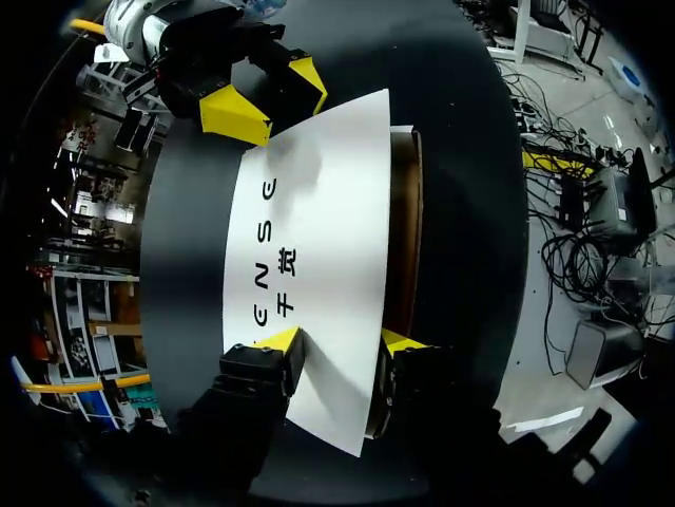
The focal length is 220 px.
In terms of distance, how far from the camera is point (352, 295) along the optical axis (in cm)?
8.9

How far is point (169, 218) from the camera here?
1.003 feet

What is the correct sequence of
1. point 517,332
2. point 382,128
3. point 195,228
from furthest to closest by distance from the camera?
point 195,228, point 517,332, point 382,128

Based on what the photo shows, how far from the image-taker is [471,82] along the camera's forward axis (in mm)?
130

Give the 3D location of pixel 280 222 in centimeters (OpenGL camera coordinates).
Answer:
(-3.2, 1.4, -11.6)

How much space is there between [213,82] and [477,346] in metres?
0.219

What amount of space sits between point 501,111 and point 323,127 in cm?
15.1

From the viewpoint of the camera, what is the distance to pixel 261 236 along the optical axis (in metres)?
0.126

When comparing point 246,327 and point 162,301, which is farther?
point 162,301

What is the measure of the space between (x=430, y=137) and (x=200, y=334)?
334mm

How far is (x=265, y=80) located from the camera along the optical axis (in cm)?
23.5

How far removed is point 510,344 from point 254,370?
15.6 cm

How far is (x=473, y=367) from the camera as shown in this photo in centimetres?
11.8

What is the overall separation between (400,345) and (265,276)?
0.081 m

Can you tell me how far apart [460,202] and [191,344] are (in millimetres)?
363

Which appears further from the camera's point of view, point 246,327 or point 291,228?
point 246,327

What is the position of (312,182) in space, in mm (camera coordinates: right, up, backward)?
(-13, 32, -104)

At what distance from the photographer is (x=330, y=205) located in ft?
0.317

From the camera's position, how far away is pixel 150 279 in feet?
1.109

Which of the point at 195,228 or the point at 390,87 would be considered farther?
the point at 195,228

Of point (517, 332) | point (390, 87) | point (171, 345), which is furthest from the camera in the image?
point (171, 345)

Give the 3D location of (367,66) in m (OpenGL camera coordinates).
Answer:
(0.029, 0.187, -0.171)

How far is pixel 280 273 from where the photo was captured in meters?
0.114
